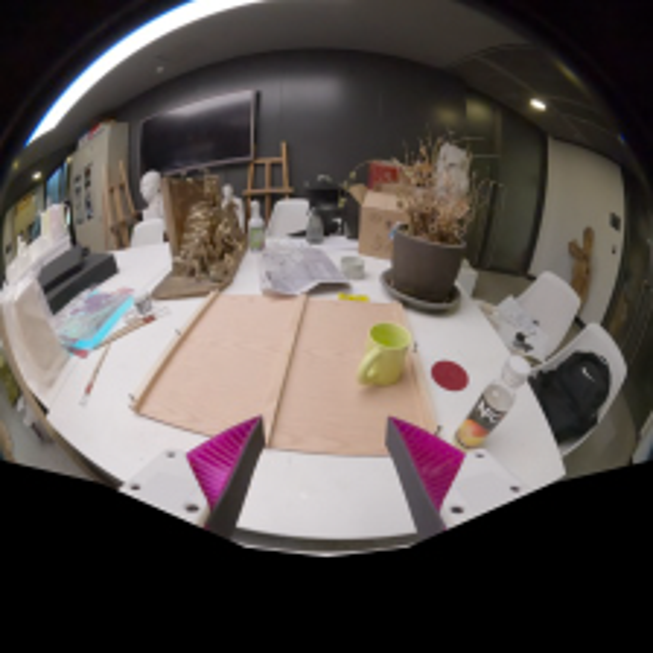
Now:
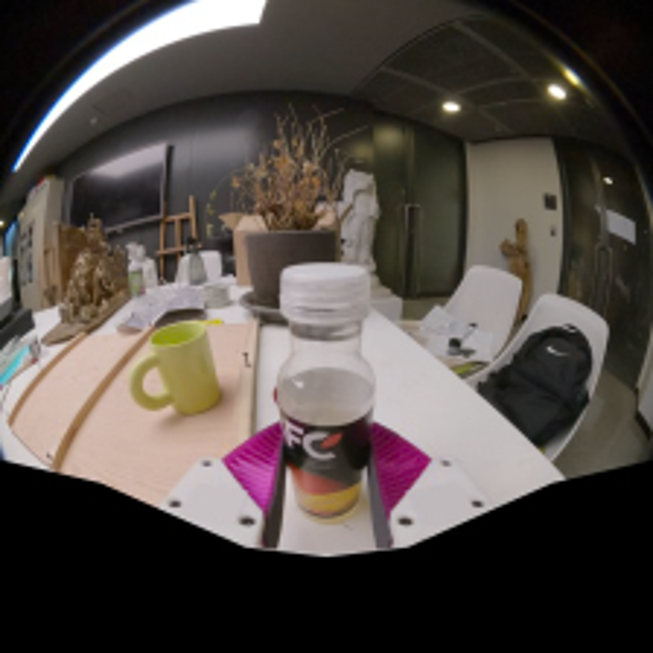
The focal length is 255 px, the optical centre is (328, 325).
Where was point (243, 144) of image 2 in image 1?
[337, 98]
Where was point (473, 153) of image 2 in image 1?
[554, 147]
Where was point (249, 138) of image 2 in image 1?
[344, 93]
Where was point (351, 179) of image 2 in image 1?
[445, 152]
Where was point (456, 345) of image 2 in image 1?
[520, 339]
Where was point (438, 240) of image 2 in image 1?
[515, 221]
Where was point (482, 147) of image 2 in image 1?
[563, 145]
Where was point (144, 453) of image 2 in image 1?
[361, 416]
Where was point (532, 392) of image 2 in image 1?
[563, 398]
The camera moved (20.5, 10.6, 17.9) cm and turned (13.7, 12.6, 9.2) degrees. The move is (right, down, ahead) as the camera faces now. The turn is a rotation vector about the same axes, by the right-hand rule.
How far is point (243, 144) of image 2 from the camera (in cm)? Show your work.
Match in image 1: (337, 98)
Lens distortion: too large to triangulate
Estimated depth: about 204.2 cm
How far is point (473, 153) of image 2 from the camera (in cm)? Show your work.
Match in image 1: (554, 147)
Lens distortion: too large to triangulate
Estimated depth: about 279.9 cm
